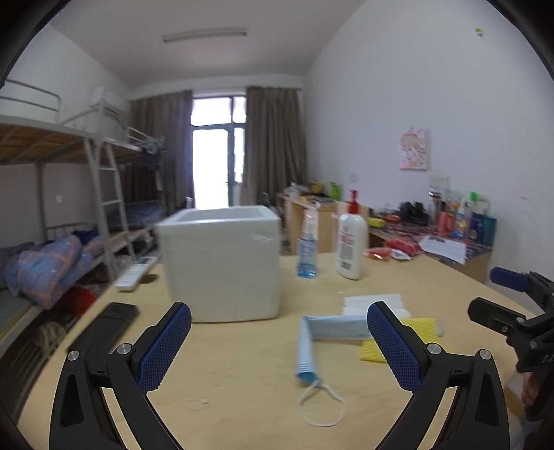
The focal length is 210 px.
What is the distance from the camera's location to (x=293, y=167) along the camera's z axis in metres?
3.497

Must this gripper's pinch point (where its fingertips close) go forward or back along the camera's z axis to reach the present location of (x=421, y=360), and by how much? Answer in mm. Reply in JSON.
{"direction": "back", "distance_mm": 74}

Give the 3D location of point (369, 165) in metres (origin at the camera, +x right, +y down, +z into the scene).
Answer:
(0.845, -0.692, 1.760)

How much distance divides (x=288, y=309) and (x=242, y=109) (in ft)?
12.640

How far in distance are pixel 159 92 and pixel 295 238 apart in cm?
355.3

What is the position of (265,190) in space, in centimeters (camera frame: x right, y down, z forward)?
(-22.5, -83.7, 348.9)

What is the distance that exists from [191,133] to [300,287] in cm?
361.4

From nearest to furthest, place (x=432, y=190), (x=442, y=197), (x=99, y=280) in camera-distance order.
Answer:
(x=442, y=197) → (x=432, y=190) → (x=99, y=280)

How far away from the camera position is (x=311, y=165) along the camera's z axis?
3.304 meters

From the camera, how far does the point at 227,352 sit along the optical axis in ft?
0.807

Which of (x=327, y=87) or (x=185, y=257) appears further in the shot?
(x=327, y=87)

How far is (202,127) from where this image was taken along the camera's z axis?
3.196 metres

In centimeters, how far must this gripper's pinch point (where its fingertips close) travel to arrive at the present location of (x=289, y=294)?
27.7

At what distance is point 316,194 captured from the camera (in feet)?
9.116

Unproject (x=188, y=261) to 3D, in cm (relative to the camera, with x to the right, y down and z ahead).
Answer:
(-12.0, 2.7, 26.9)

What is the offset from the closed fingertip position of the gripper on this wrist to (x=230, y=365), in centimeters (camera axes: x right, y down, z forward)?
(-5.9, 11.7, 9.3)

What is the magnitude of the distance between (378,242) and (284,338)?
829mm

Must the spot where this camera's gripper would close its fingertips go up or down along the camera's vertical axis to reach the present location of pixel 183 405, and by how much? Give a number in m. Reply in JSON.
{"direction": "down", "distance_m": 0.136}

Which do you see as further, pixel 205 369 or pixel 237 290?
pixel 237 290

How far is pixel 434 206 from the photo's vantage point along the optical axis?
93.4cm

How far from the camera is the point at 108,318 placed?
25.5cm

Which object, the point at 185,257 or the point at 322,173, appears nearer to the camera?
the point at 185,257

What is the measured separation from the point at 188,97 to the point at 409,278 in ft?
13.104

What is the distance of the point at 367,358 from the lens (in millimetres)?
221

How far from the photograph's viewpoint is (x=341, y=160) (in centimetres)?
230.3

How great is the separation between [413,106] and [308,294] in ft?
5.050

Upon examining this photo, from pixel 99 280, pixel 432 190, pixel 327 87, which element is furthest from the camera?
pixel 327 87
